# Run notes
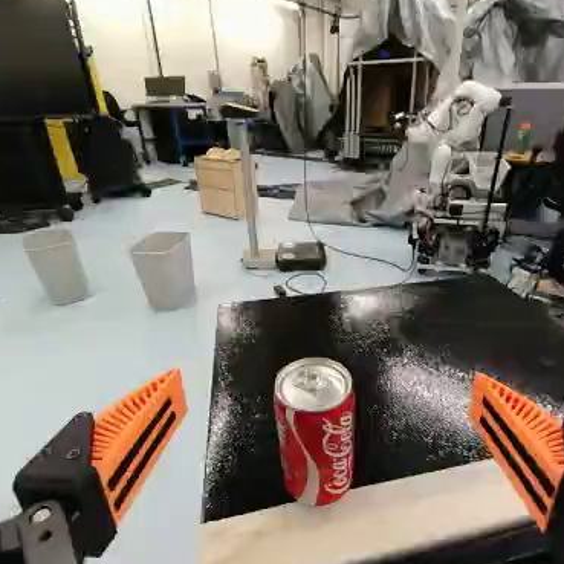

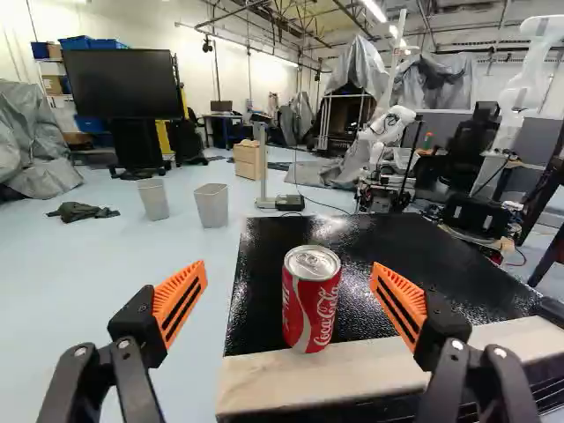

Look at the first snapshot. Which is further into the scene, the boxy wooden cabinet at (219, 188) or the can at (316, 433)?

The boxy wooden cabinet.

